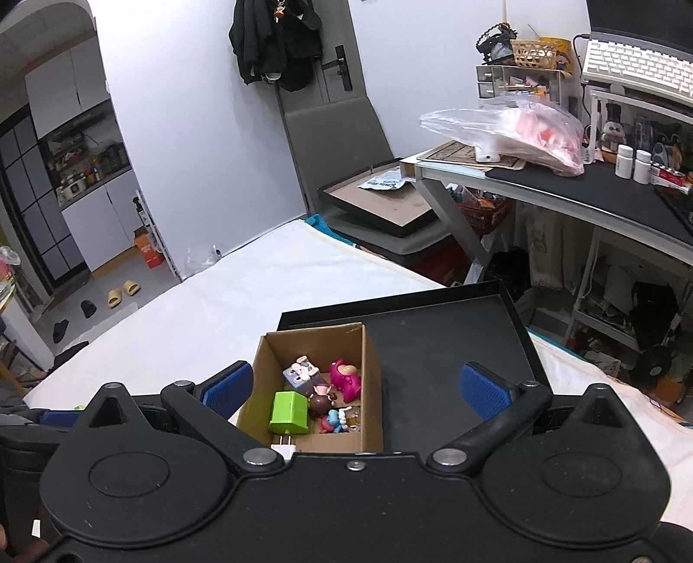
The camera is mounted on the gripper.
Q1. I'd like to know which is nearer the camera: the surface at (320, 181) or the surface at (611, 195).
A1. The surface at (611, 195)

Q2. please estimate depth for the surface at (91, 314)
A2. 1727 millimetres

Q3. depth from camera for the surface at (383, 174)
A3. 1098 millimetres

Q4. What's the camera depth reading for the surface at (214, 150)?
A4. 1523 millimetres

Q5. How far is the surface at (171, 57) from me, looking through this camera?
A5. 1141 millimetres

